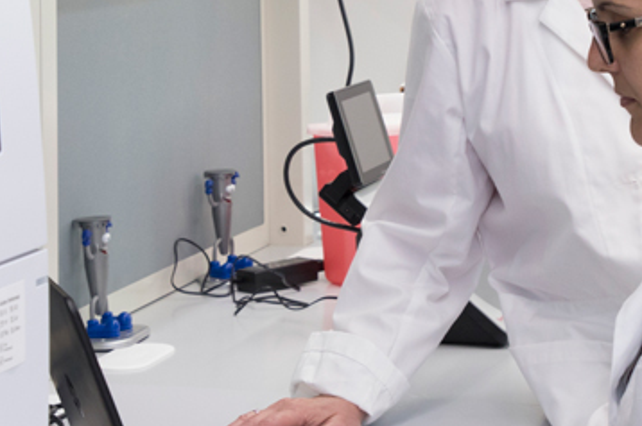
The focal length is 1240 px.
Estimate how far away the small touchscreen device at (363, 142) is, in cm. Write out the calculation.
Opposite edges: (346, 86), (375, 182)
Physical size ≈ 15.4 cm
Size in the image = √((375 − 346)² + (182 − 86)²) = 100 px
Distance from the camera = focal length × physical size / size in the image = 1240 × 15.4 / 100 = 191.0 cm
